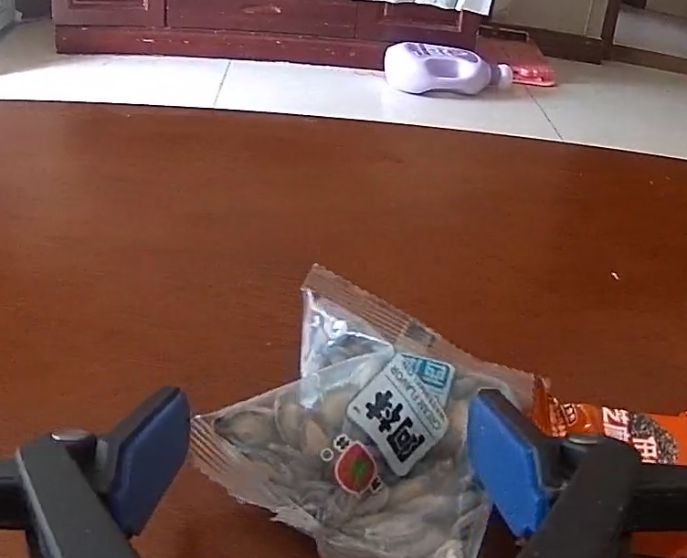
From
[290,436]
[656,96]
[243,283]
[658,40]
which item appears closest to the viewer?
[290,436]

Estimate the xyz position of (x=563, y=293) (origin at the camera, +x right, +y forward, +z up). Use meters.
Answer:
(0.088, 0.265, -0.006)

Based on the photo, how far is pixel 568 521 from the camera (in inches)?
3.24

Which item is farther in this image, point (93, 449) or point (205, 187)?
point (205, 187)

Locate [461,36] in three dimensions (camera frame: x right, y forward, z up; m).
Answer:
(0.318, 1.728, 0.642)

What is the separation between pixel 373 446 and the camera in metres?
0.157

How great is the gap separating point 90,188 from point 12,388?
12.5 cm

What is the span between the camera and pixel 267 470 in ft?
0.497

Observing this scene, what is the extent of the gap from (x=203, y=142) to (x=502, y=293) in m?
0.170

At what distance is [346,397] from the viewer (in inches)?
6.20

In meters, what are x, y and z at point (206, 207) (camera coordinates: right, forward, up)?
(-0.059, 0.289, 0.030)

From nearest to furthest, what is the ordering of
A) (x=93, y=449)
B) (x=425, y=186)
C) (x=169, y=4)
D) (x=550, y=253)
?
(x=93, y=449) < (x=550, y=253) < (x=425, y=186) < (x=169, y=4)

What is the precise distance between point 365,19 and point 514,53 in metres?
0.510

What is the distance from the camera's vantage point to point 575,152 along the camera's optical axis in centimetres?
37.4

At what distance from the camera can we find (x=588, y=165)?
36.1 centimetres

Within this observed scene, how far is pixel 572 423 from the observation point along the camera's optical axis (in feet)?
0.604

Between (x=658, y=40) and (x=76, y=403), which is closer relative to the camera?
(x=76, y=403)

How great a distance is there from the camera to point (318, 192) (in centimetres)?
31.0

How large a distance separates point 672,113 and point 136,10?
62.03 inches

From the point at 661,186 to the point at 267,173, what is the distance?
0.217 m

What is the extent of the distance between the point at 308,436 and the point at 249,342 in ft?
0.253

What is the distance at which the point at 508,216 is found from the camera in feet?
1.010

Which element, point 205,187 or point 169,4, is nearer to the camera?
point 205,187
